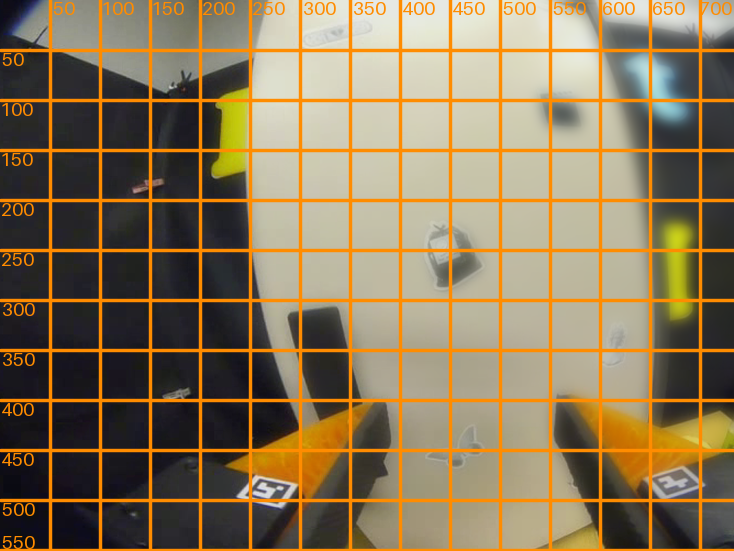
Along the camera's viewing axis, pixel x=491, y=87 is 26cm out.
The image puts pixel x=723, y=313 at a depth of 68cm.
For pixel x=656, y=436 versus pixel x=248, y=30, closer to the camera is pixel x=656, y=436.
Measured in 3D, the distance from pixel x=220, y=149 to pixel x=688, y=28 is 163cm.
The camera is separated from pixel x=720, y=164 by 63cm.
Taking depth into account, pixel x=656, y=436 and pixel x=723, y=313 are 113cm apart.
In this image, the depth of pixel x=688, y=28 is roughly 57cm.
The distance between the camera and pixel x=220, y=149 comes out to 84cm.
